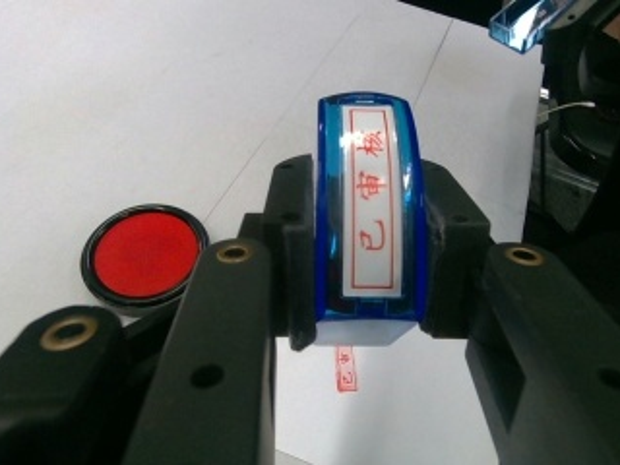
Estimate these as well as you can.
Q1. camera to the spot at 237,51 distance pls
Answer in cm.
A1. 38.9 centimeters

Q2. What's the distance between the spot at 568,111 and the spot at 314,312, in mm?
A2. 842 millimeters

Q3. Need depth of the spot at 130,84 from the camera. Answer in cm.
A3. 34.8 centimeters

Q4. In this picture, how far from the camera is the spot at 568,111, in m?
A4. 0.745 meters

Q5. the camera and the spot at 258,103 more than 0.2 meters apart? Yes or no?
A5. yes

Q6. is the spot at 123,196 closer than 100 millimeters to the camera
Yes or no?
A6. no

